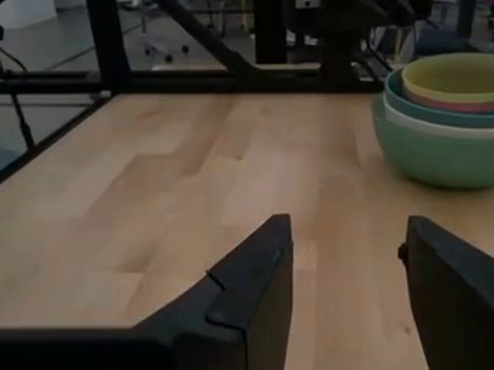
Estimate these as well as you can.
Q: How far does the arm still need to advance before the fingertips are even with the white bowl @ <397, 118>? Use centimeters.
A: 32.3cm ahead.
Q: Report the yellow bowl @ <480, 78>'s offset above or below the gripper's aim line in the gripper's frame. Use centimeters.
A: It's 3.6cm down in the gripper's frame.
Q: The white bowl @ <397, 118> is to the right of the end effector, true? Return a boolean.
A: true
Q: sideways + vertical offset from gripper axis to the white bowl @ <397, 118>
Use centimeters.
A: It's 8.2cm right and 6.3cm down in the gripper's frame.
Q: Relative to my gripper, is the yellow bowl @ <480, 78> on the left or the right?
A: Hmm, right.
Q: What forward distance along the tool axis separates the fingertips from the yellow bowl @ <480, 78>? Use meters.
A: About 0.377m.
